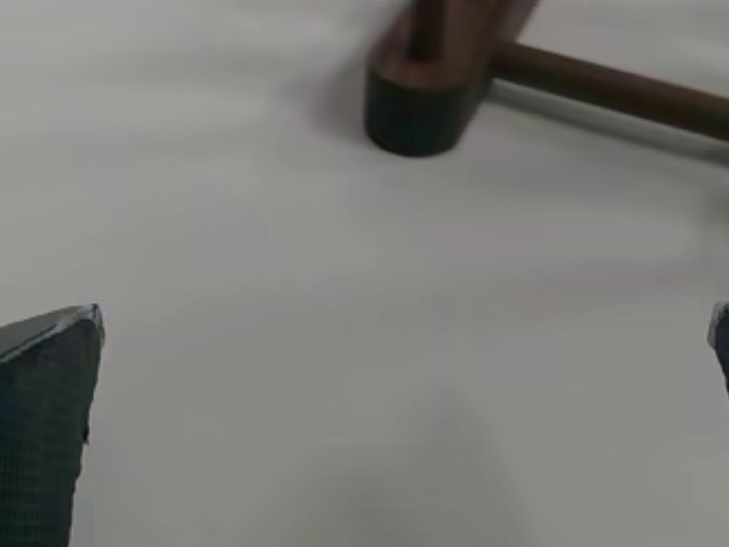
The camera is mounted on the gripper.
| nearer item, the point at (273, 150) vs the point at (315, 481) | The point at (315, 481) |
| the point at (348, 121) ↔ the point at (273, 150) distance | 0.8 inches |
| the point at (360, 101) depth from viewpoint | 8.4 inches |
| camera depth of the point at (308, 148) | 7.9 inches |
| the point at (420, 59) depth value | 7.8 inches |
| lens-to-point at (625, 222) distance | 7.4 inches |
